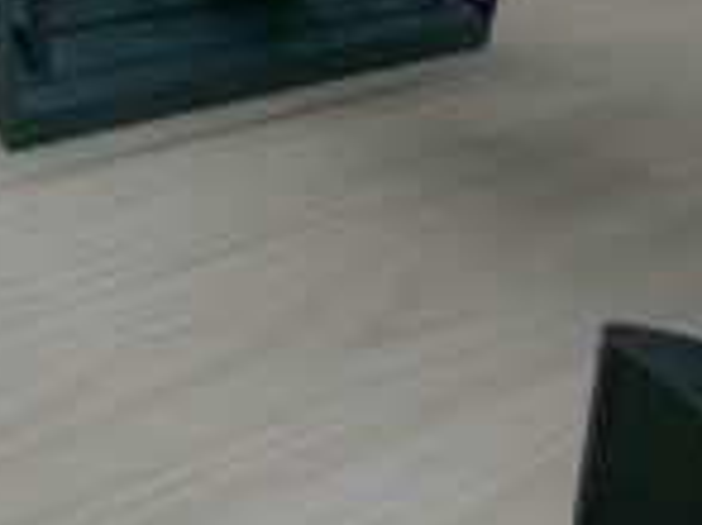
Prompt: camera to pixel (21, 431) distance pls
Response: 9.0 inches

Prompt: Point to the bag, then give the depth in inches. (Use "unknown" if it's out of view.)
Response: unknown

Prompt: Work out how far the rack seen at (198, 2) is from the camera's viewpoint. (Use "unknown" if it's out of view.)
Response: 16.9 inches

